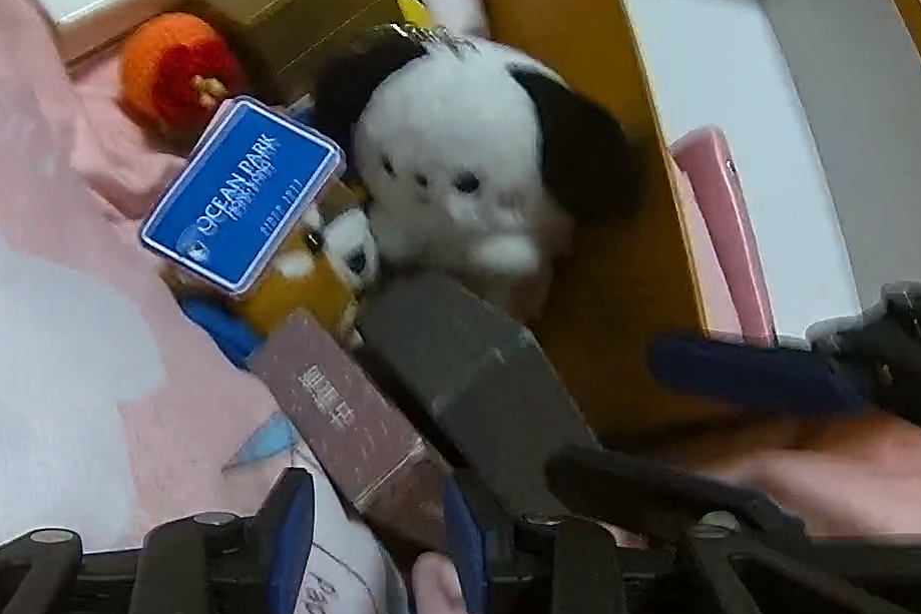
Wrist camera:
- Going straight to the black-and-white plush dog from the orange-red crochet ball, does the wrist move toward the image's right or left side?
- right
- To tow the orange-red crochet ball further from the centre of the photo, which side of it should the rope be tied to, right or left?
- left
- After exchanging the two side halves of this picture, would the left half contain the part of the gold box at (303, 4)?
- no
